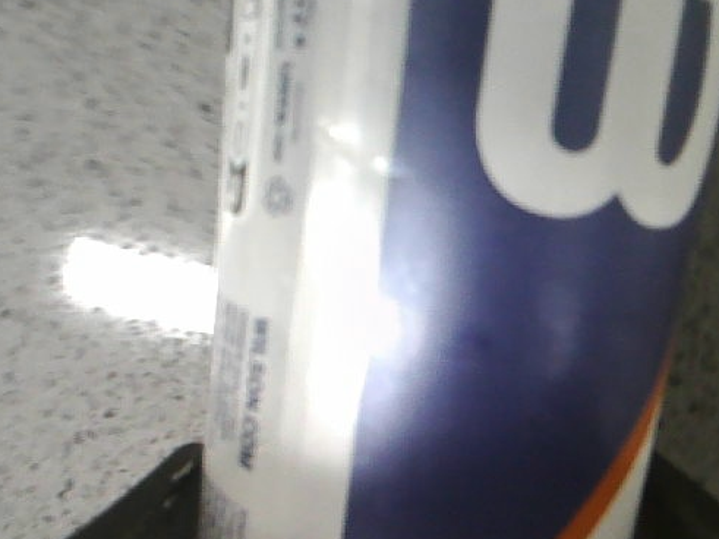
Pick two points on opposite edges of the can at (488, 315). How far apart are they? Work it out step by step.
Actual span ≈ 5.4 cm
Edges: (220, 300), (672, 326)
Span in the image = √((672 − 220)² + (326 − 300)²) = 453 px
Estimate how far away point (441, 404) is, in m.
0.08
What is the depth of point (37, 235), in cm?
16.9
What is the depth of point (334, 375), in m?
0.08
